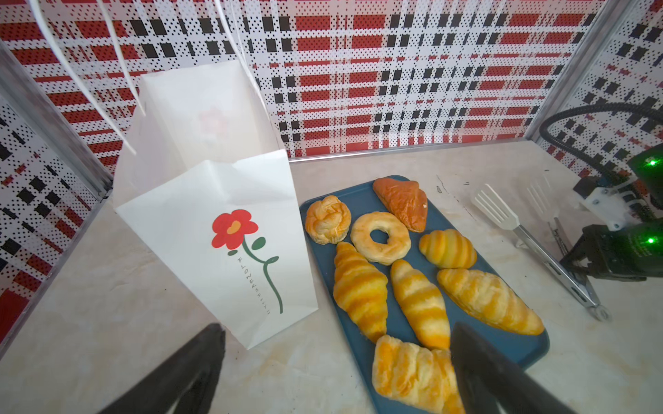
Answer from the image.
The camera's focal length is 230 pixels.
teleop here, will the toy bread at [480, 292] fit between the pads at 100 millimeters open?
yep
How much is the distance from the blue tray at [523, 348] to the round bun at [383, 253], in millimeters?
223 millimeters
